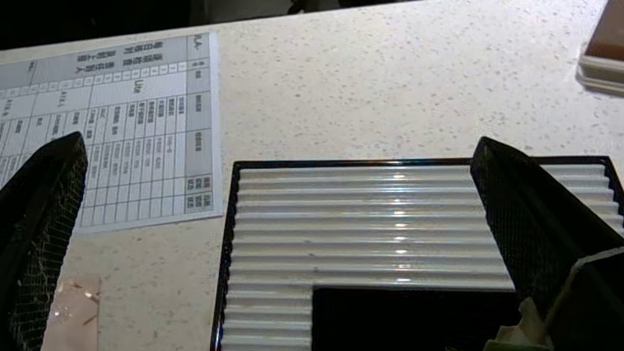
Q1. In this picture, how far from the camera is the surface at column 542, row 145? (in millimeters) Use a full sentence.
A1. Relative to the camera, the surface at column 542, row 145 sits at a depth of 402mm.

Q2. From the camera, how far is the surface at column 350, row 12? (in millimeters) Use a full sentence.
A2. The estimated depth of the surface at column 350, row 12 from the camera is 502mm.

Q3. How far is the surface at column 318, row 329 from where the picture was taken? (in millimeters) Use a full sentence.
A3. The surface at column 318, row 329 lies at roughly 170mm from the camera.

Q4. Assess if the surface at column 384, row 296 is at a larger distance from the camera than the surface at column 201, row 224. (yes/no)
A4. No

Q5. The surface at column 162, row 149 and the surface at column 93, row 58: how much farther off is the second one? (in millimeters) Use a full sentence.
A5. In this image, the surface at column 93, row 58 is behind the surface at column 162, row 149 by roughly 68mm.

